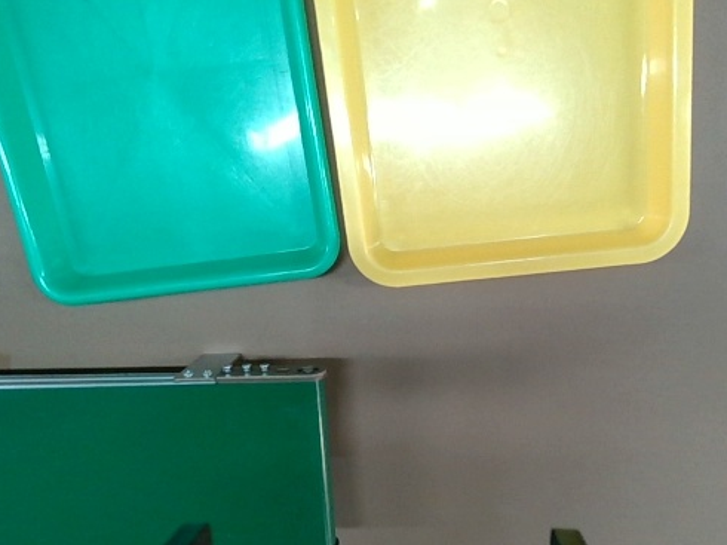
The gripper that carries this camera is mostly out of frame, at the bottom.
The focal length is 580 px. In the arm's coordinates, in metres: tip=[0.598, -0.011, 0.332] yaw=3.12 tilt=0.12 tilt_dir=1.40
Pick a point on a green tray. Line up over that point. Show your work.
Green tray: pixel (150, 101)
Where the gripper would land: (413, 313)
Error right in the picture ≈ -0.204 m
Error up in the picture ≈ 0.173 m
Picture right, in the arm's axes = (cos(yaw), sin(yaw)) = (cos(3.12), sin(3.12)) = (-1.000, 0.022)
Picture up, in the arm's axes = (-sin(yaw), cos(yaw)) = (-0.022, -1.000)
Move = error right × picture right + error up × picture up = -0.204 × (-1.000, 0.022) + 0.173 × (-0.022, -1.000) = (0.200, -0.177) m
Target = tip + move = (0.598, -0.011) + (0.200, -0.177) = (0.798, -0.188) m
Distance to move = √(0.200² + (-0.177)²) = 0.267 m
Already lined up (within 0.02 m)? 0.267 ≥ 0.02, so no
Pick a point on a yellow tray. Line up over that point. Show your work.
Yellow tray: pixel (511, 112)
Where the gripper would land: (413, 313)
Error right in the picture ≈ 0.080 m
Error up in the picture ≈ 0.160 m
Picture right, in the arm's axes = (cos(yaw), sin(yaw)) = (cos(3.12), sin(3.12)) = (-1.000, 0.022)
Picture up, in the arm's axes = (-sin(yaw), cos(yaw)) = (-0.022, -1.000)
Move = error right × picture right + error up × picture up = 0.080 × (-1.000, 0.022) + 0.160 × (-0.022, -1.000) = (-0.084, -0.158) m
Target = tip + move = (0.598, -0.011) + (-0.084, -0.158) = (0.514, -0.169) m
Distance to move = √((-0.084)² + (-0.158)²) = 0.179 m
Already lined up (within 0.02 m)? 0.179 ≥ 0.02, so no
